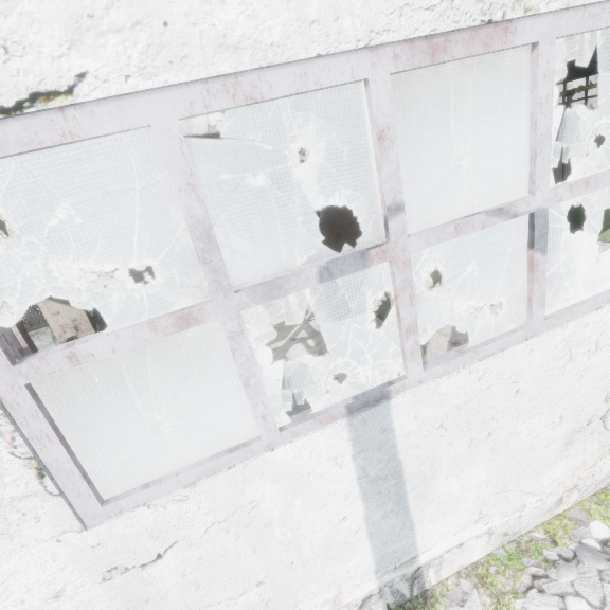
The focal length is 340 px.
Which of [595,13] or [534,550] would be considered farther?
[534,550]

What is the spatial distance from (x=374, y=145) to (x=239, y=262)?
17322 millimetres

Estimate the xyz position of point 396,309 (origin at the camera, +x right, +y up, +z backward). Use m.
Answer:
(0.72, -0.03, -2.71)

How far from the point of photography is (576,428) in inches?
154

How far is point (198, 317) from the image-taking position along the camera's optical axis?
2161 millimetres

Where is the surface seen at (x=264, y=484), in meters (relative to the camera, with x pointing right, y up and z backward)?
(-0.33, -1.42, -2.74)

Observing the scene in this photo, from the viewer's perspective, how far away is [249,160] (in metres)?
18.7

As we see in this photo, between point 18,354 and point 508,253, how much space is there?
13.2m

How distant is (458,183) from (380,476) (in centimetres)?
1351

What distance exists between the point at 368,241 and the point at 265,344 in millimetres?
4141

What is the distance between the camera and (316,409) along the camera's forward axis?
2.82m

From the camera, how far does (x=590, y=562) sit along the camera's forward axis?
3750 millimetres

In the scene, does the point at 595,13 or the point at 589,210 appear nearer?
the point at 595,13

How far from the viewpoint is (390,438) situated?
9.94 feet

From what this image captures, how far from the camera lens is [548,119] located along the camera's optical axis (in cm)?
254

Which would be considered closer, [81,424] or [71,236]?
[81,424]

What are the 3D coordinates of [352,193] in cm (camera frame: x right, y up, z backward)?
(125, 301, -903)

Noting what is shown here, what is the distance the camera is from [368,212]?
936cm

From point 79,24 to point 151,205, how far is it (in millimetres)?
18326

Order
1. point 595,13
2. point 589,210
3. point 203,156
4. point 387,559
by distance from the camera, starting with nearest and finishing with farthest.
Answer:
point 595,13 < point 387,559 < point 589,210 < point 203,156

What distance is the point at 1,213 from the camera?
15.1ft

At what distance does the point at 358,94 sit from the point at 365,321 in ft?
47.6

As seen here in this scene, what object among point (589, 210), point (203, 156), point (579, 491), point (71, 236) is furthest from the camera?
point (71, 236)
